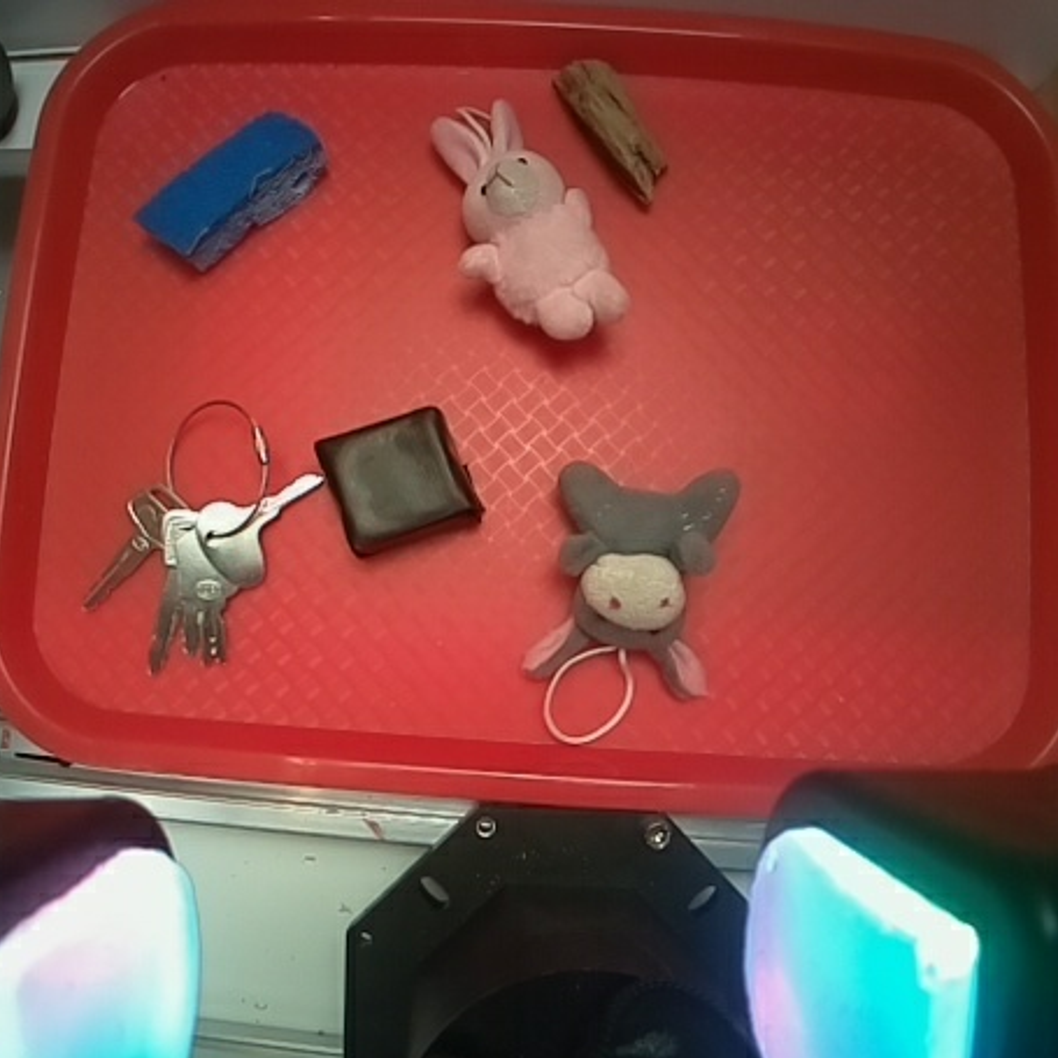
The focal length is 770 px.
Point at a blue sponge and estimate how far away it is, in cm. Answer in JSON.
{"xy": [233, 189], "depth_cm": 29.4}
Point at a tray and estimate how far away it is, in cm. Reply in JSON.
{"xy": [859, 349], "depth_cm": 29.6}
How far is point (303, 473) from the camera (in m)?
0.297
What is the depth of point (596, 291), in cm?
26.5
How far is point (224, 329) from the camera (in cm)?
30.4
